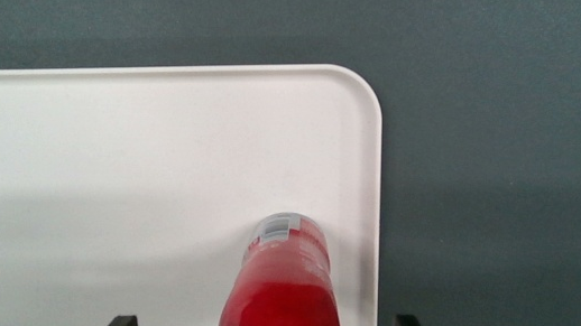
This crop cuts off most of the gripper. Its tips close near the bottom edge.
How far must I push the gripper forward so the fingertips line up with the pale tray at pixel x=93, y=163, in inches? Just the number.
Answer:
5.2
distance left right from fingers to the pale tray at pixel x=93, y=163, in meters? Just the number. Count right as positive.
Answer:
-0.118
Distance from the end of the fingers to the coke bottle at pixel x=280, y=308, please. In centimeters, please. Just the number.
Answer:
1.1
